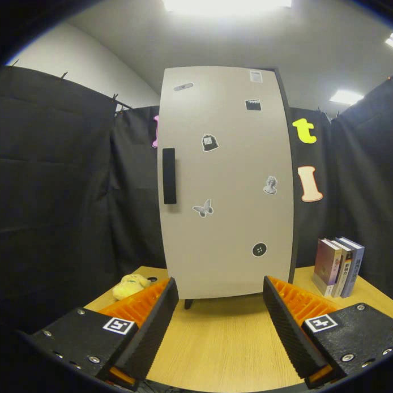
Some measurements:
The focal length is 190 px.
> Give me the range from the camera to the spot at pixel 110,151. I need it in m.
1.209
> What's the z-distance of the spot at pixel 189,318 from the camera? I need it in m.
0.474
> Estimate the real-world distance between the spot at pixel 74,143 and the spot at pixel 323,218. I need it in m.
1.753
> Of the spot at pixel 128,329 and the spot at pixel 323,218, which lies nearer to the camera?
spot at pixel 128,329
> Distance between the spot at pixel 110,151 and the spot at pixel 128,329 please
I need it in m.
1.366
